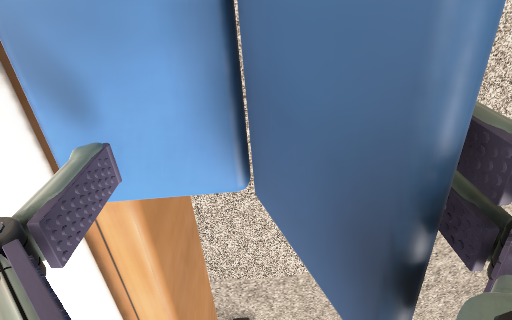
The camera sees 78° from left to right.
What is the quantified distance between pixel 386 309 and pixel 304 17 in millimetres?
77

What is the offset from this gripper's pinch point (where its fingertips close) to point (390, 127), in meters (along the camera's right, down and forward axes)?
(0.024, -0.003, -0.068)

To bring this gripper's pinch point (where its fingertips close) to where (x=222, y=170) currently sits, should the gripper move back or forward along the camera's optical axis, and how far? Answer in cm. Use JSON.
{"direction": "forward", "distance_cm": 3.5}

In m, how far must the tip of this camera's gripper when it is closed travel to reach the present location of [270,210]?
0.03

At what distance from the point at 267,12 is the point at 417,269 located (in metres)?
0.08

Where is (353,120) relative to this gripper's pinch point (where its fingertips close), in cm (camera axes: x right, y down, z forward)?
(2.0, -0.5, -5.8)

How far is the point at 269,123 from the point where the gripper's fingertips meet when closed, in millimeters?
13

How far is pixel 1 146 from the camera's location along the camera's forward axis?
0.18 m

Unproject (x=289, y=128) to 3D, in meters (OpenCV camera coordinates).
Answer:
(0.011, -0.011, 0.106)

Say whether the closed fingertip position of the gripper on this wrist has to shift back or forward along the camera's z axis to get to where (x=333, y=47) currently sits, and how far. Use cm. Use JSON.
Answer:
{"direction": "back", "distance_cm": 5.8}

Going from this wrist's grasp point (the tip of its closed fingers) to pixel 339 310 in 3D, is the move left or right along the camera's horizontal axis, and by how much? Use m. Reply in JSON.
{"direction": "right", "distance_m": 0.025}

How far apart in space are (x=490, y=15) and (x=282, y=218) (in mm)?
104

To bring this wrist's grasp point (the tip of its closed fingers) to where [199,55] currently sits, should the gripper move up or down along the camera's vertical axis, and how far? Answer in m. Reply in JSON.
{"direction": "up", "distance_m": 0.041}

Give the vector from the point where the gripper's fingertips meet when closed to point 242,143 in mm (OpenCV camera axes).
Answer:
(-10, -5, 31)

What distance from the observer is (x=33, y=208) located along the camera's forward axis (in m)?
0.09

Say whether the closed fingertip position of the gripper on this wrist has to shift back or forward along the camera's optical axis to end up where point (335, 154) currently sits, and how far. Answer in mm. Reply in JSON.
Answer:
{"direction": "back", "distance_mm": 47}

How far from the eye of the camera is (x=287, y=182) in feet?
0.40

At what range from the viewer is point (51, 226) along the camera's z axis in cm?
9.0

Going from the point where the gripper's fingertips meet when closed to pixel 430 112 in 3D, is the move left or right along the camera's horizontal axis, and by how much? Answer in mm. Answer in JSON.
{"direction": "right", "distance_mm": 27}

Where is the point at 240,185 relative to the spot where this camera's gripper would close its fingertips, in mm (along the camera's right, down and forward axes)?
(-11, 18, 42)
